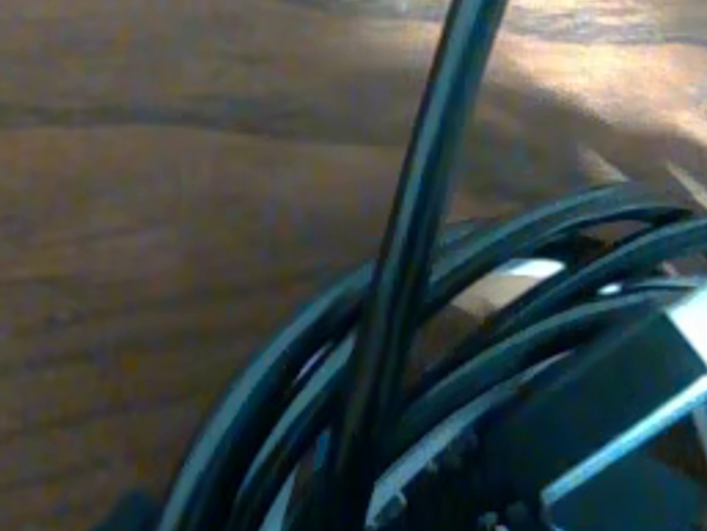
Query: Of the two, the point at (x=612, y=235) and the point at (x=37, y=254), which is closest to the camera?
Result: The point at (x=37, y=254)
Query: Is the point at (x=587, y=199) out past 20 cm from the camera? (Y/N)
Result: N
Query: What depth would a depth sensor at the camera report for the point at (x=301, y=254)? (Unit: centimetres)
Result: 10.3 cm
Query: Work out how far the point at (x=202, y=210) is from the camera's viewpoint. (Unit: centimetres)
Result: 9.8 cm
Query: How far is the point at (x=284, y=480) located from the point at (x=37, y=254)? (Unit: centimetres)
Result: 3.4 cm
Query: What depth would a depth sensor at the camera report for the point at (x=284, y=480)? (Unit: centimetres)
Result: 8.8 cm
